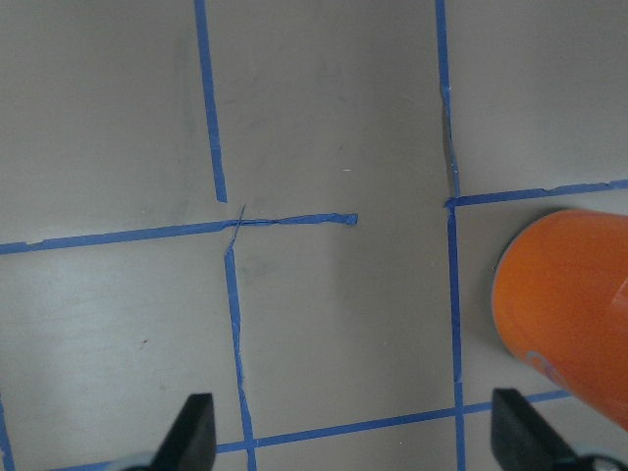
[request] what depth is the surface at <219, 432> at
Round it.
[reply] 19 inches.
[request] The surface at <115, 212> is less than 7 inches from camera, true?
[reply] No.
[request] Could you work out the distance between the surface at <503, 177> and the surface at <127, 277>? Round it.
[reply] 16 inches.
[request] how far is it the surface at <65, 440> to the surface at <182, 165>
Round it.
[reply] 12 inches.
[request] From the camera, how far is the surface at <182, 165>? Round it.
[reply] 18 inches.
[request] How far away does the surface at <260, 320> sit from the point where this was shot? Round it.
[reply] 19 inches.
[request] Quick check: how far is the surface at <219, 432> from the surface at <260, 320>? Round it.
[reply] 5 inches.
